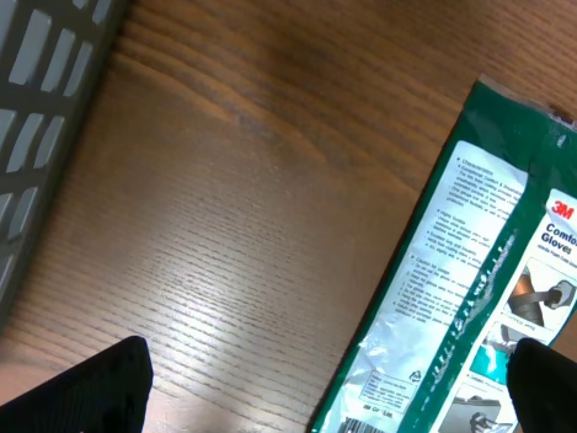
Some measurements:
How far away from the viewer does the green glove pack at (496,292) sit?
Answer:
245 mm
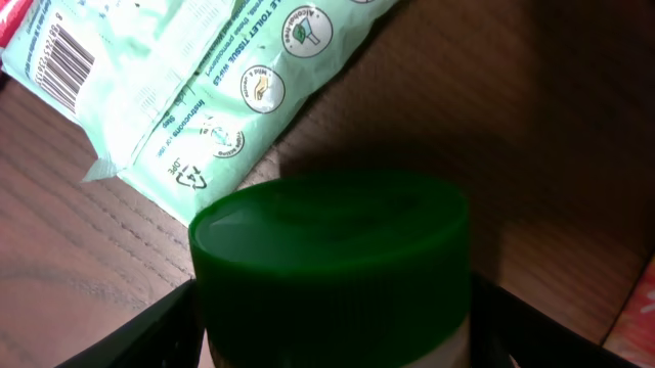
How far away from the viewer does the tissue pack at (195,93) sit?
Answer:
93 mm
